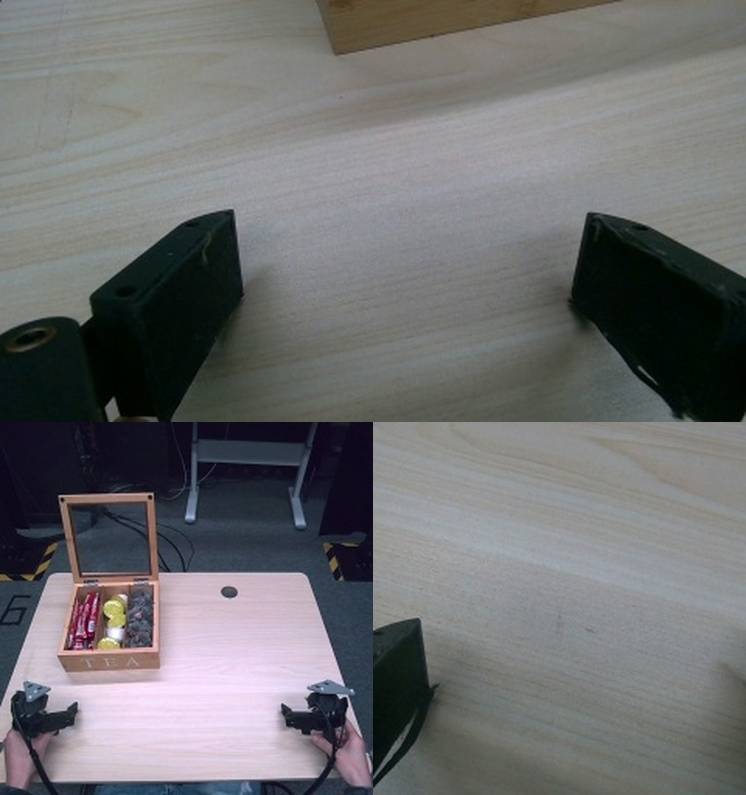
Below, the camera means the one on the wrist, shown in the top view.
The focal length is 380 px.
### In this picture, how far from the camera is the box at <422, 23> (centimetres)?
13.6 cm.

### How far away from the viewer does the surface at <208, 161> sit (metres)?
0.117 m.

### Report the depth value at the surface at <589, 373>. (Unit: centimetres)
8.8 cm.

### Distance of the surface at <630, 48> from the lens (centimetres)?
13.9 cm.

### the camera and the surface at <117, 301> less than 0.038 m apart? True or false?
False.

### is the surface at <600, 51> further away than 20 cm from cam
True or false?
False.

